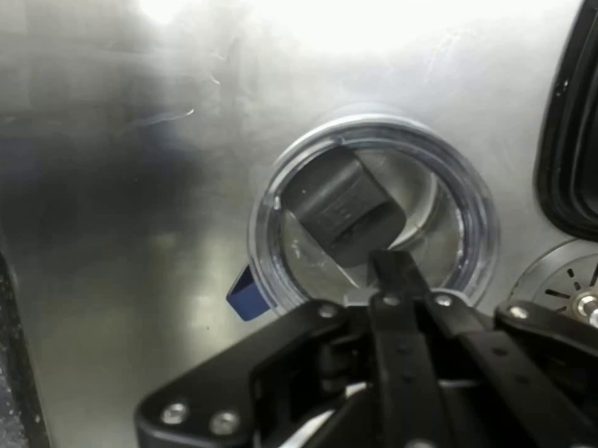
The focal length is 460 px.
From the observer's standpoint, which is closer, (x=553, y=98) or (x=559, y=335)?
(x=559, y=335)

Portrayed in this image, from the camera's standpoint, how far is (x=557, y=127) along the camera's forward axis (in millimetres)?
242

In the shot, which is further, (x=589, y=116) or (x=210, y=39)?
(x=210, y=39)

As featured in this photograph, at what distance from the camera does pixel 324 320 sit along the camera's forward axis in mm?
115

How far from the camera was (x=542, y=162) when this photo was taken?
0.826ft

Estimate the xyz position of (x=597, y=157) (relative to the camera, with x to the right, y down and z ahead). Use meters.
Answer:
(0.149, -0.033, 0.224)

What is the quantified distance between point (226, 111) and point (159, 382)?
0.199m

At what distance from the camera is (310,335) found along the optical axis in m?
0.109

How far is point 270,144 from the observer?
10.89 inches

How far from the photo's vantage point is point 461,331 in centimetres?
10.7

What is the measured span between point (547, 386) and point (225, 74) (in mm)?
233

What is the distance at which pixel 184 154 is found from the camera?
0.282 metres

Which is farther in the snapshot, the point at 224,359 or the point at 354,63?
the point at 354,63

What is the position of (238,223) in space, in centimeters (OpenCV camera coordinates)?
(-3.9, -0.1, 29.5)

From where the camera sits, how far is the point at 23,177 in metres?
0.288

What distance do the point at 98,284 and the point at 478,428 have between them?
0.282 meters

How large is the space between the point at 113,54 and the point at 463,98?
0.200 meters
